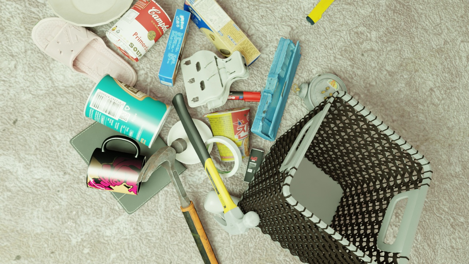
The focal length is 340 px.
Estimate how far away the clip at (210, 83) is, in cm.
75.8
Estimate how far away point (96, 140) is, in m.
0.73
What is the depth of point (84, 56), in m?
0.69
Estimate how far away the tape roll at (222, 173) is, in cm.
73.2
